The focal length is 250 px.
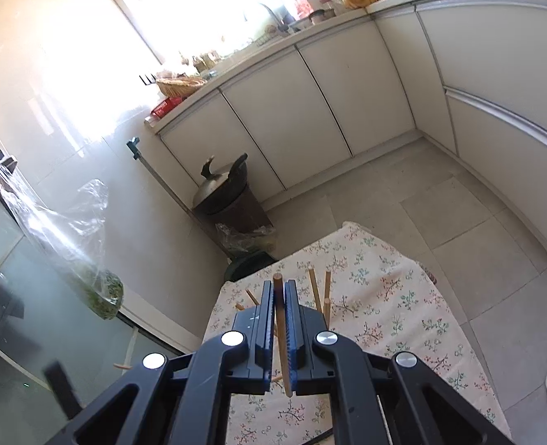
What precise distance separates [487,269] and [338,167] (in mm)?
921

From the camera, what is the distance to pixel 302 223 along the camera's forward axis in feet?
4.10

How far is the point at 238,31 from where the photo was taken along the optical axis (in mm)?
1306

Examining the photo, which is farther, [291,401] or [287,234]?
[287,234]

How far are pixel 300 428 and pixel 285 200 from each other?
1199 millimetres

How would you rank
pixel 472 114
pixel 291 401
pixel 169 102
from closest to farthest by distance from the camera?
1. pixel 291 401
2. pixel 472 114
3. pixel 169 102

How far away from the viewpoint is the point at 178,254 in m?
0.98

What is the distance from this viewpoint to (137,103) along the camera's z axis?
1.09 meters

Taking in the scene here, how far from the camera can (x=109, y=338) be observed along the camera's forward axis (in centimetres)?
45.4

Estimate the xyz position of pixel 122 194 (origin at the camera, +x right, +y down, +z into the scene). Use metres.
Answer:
(-0.555, -0.105, 0.807)

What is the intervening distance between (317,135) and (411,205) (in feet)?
1.85

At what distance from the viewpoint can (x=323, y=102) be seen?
1.09 m

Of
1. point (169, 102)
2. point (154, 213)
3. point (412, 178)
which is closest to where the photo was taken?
point (154, 213)

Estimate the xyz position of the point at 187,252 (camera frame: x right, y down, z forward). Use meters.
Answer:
(-0.369, 0.128, 1.042)

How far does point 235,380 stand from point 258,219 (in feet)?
3.85

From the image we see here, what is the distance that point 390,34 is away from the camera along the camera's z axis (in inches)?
30.84

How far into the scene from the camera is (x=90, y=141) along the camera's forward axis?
2.344 feet

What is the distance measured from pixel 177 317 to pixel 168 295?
3.30 inches

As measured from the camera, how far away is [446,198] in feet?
2.78

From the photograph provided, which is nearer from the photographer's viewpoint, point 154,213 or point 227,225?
point 154,213

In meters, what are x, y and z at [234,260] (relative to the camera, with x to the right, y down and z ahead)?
(-0.179, 0.173, 1.132)

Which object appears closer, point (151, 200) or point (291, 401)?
point (291, 401)

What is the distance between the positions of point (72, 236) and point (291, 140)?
41.63 inches
